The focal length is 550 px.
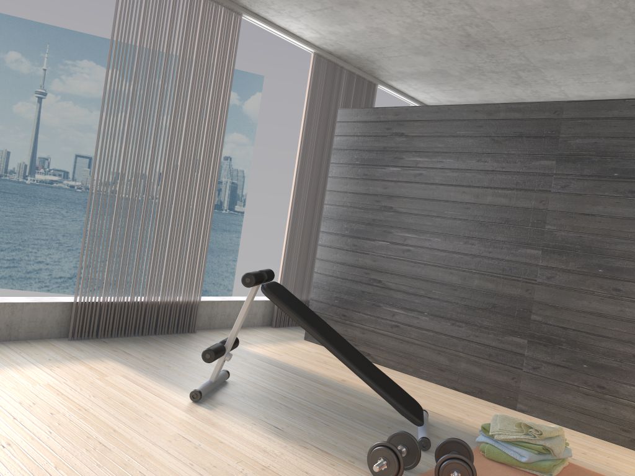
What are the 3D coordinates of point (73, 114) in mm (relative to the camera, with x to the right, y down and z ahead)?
(-13656, -6924, 30777)

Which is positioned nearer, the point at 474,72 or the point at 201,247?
the point at 201,247

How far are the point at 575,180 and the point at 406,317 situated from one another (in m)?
1.61

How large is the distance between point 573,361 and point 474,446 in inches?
41.5

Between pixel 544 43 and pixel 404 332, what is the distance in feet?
8.43

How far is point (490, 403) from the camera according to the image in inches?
153

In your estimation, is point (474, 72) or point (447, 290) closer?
point (447, 290)

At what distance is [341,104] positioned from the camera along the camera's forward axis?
575cm

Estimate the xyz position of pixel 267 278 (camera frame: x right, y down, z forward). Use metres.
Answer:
(-0.29, 0.24, 3.24)

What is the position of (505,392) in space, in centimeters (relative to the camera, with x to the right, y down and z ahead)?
(131, 107, 383)

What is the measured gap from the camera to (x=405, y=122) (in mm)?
4539

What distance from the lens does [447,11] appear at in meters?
4.06

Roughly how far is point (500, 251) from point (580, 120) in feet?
3.35

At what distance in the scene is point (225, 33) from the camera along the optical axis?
4.58 meters

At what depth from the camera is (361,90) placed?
5.97m

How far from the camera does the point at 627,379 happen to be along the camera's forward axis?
132 inches

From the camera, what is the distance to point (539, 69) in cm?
502

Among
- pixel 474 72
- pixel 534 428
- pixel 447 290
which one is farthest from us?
pixel 474 72

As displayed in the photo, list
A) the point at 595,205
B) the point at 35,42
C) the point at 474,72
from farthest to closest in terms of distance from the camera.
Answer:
the point at 35,42, the point at 474,72, the point at 595,205

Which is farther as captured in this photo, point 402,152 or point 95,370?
point 402,152

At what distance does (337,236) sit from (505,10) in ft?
7.27

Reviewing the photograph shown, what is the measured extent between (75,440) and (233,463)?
677 millimetres

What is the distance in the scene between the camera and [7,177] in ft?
98.2
